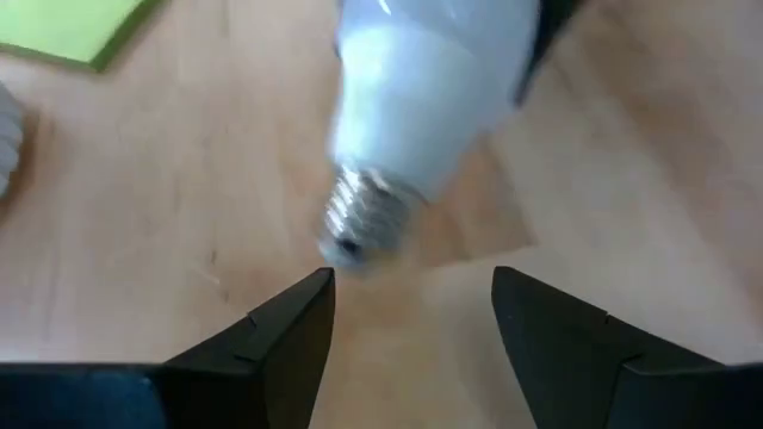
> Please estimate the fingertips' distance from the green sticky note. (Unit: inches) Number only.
7.5
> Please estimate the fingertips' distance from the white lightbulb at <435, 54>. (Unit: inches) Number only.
2.4
